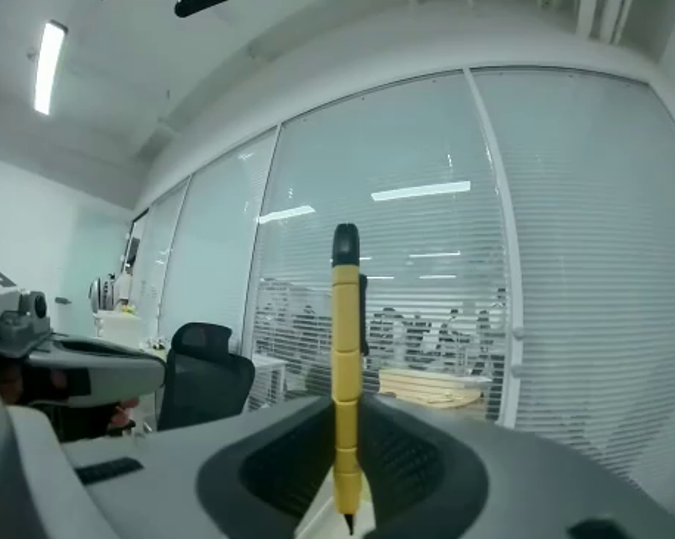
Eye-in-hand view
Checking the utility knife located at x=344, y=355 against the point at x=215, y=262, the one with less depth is the utility knife located at x=344, y=355.
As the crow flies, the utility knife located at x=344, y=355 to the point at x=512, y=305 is 65.7 centimeters.
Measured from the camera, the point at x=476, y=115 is 71.8 centimeters away.
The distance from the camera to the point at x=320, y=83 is 126.2 centimeters.
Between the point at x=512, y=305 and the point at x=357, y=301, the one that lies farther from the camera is the point at x=512, y=305.
